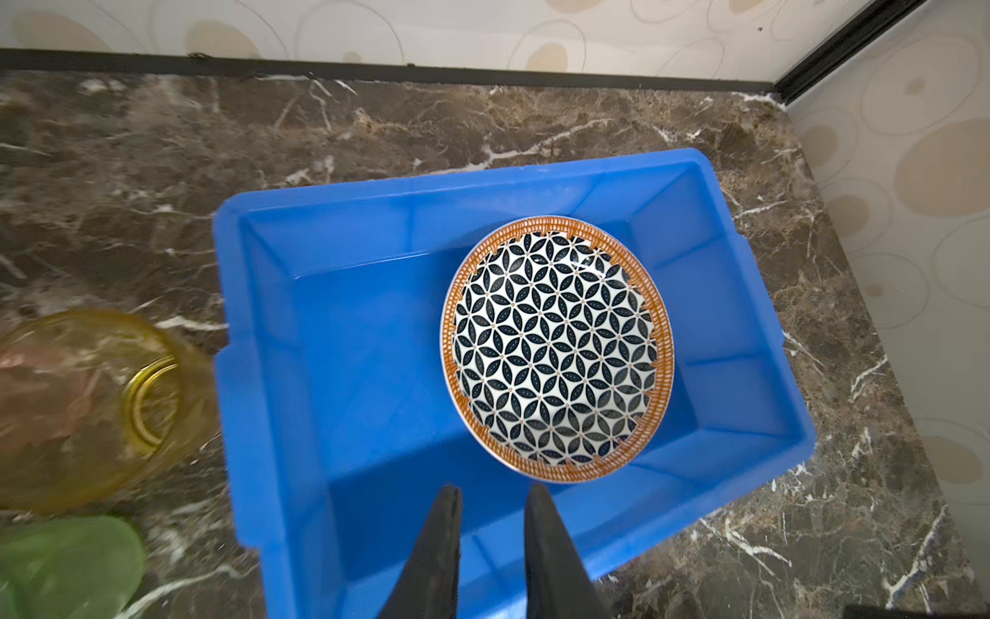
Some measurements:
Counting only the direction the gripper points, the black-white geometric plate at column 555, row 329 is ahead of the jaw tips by 209mm.
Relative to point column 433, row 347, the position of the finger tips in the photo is lower.
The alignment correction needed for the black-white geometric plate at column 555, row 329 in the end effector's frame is 61mm to the right and 67mm down.
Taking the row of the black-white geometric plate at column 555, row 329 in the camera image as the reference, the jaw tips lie below it.
